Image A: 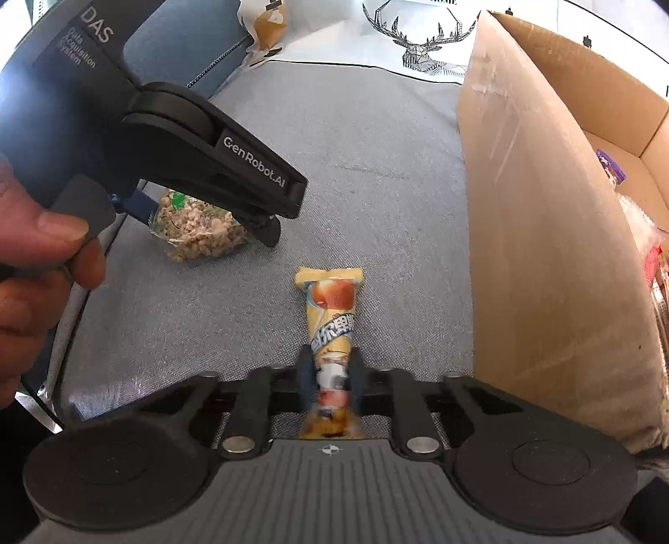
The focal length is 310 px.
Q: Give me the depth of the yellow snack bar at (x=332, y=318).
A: Roughly 126 mm.
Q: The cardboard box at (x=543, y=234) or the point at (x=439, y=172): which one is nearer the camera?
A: The cardboard box at (x=543, y=234).
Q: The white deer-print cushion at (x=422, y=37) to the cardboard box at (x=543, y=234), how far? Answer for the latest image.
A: Roughly 485 mm.
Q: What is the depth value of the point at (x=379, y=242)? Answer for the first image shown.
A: Roughly 196 mm.
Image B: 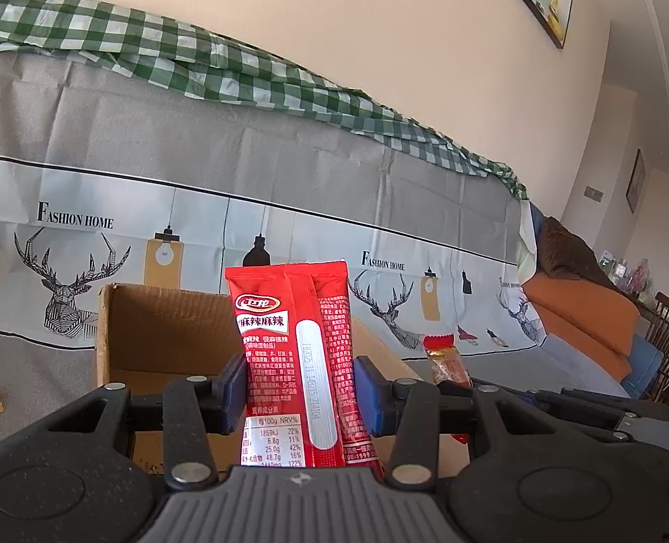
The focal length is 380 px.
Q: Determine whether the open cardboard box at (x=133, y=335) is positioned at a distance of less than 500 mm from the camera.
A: Yep.
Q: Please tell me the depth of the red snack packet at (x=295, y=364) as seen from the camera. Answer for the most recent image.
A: Roughly 144 mm.
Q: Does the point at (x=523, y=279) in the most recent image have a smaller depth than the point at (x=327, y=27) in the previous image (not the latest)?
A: Nope.
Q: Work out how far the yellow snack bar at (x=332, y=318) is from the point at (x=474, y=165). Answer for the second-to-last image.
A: Roughly 177 mm.
